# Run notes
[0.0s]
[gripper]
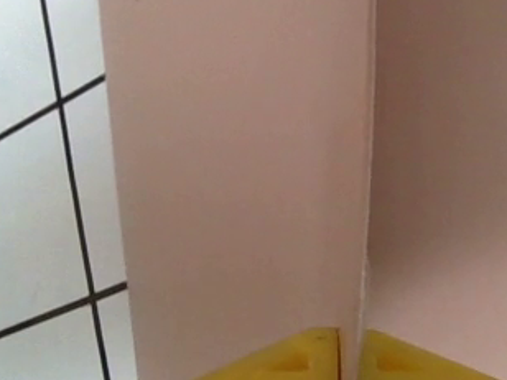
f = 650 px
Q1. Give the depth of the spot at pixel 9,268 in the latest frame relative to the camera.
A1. 349 millimetres.

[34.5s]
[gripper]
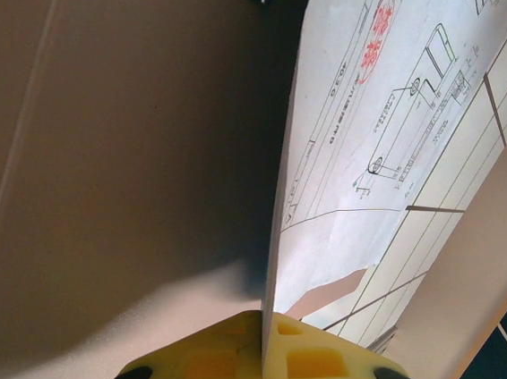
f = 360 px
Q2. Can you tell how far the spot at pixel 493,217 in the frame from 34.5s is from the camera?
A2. 517 millimetres.

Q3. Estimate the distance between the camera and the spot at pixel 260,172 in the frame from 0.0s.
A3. 267 millimetres.

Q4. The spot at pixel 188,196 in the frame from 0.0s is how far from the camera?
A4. 287 millimetres.

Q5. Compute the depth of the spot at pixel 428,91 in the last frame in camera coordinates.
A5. 168 millimetres.

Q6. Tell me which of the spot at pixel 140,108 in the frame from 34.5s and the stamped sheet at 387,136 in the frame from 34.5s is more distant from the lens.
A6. The stamped sheet at 387,136 in the frame from 34.5s.

